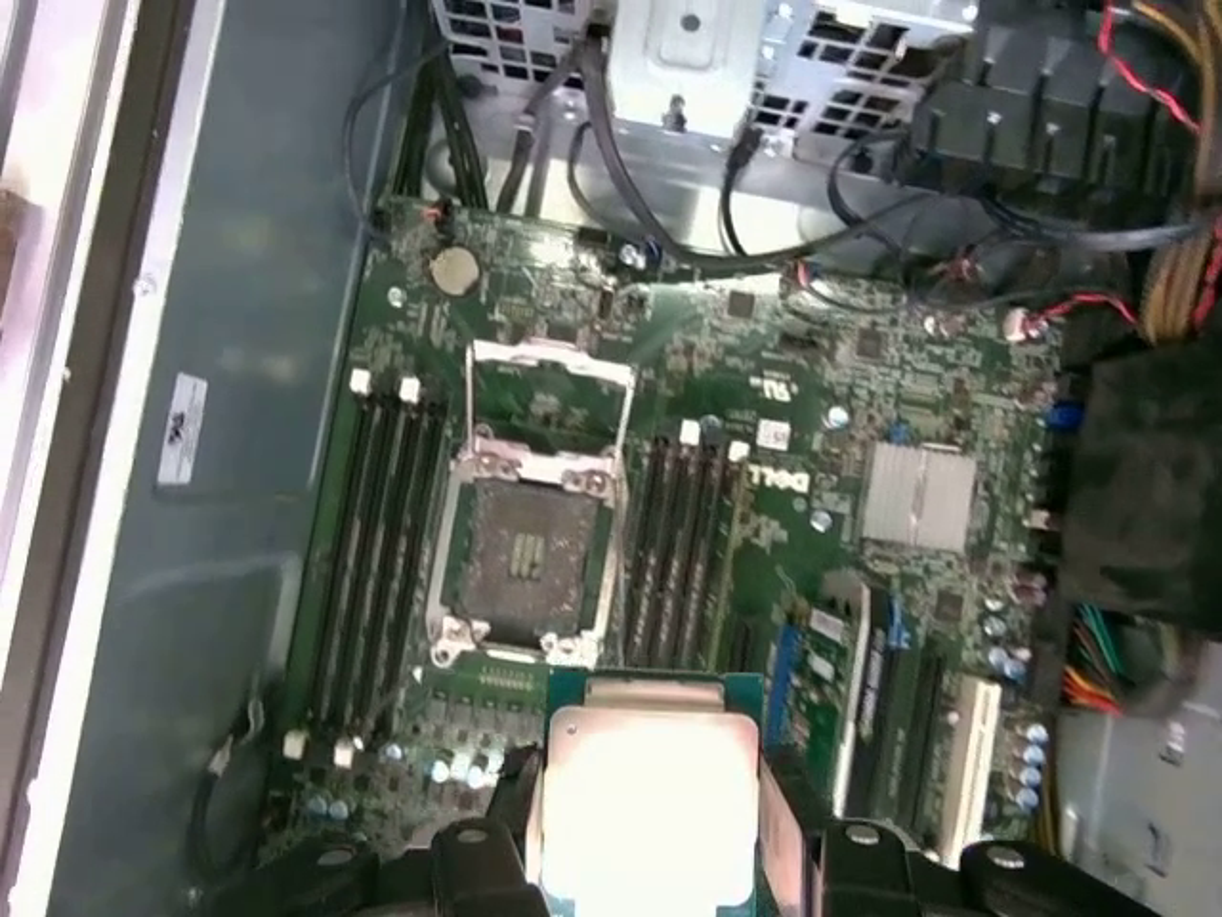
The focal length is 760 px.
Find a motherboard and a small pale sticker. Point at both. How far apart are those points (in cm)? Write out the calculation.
Motherboard: at (604, 459), depth ≈ 30.9 cm
Small pale sticker: at (184, 421), depth ≈ 20.9 cm
Difference in the image plane ≈ 11.7 cm
Depth difference = 30.9 - 20.9 = 10.0 cm
Distance = √(difference in the image plane² + depth difference²) = √(11.7² + 10.0²) = 15.4 cm
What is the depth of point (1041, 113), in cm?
25.7
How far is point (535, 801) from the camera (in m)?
0.134
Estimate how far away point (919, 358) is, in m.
0.329
